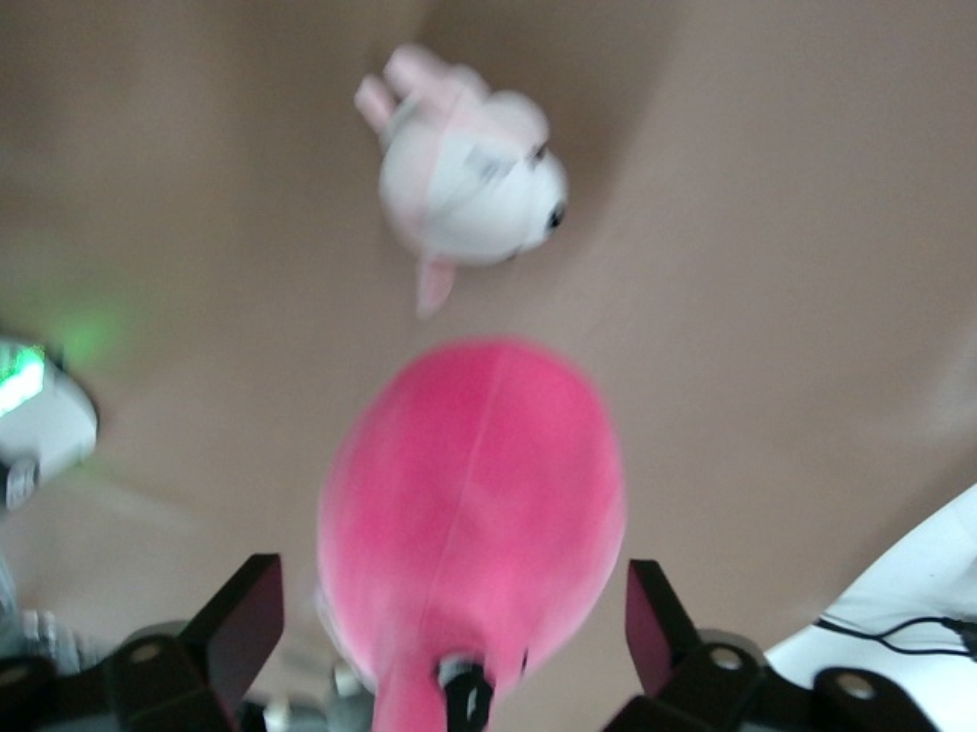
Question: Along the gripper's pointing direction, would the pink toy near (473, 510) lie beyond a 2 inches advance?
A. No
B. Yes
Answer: B.

